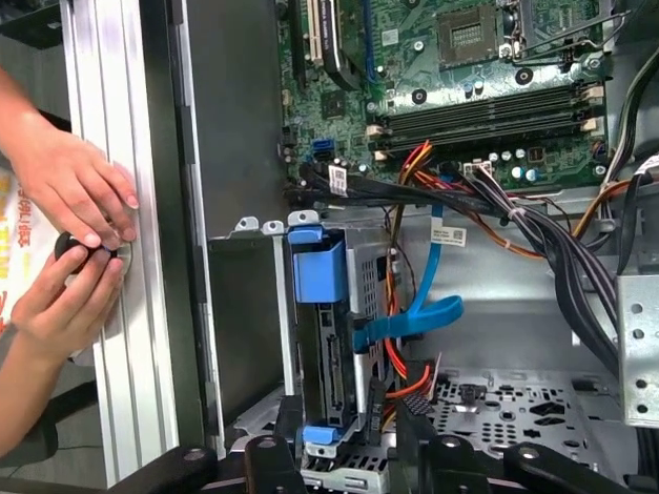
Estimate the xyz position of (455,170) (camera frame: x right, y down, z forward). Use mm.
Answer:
(83, -50, 277)

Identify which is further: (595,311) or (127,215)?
(127,215)

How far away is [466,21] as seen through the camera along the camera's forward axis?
312 mm

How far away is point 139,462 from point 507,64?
1.817 feet

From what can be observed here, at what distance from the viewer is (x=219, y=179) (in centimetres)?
25.5

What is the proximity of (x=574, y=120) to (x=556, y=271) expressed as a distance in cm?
12.1

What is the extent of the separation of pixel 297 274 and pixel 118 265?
0.313 metres

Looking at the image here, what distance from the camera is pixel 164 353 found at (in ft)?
1.510

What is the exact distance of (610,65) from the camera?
288mm

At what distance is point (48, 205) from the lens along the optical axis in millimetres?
412

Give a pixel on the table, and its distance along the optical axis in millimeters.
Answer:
(107, 101), 473 millimeters

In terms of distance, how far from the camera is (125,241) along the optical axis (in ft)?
1.470

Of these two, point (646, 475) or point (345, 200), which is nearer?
point (646, 475)

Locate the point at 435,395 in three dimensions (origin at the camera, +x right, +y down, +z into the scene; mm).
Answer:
(79, 111, 310)

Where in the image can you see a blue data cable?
[411,321]

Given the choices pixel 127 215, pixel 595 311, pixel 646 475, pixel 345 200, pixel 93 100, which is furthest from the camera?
pixel 93 100

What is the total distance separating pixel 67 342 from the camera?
44.6cm

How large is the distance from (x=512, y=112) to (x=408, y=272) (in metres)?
0.137

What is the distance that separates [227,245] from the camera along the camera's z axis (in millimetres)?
261
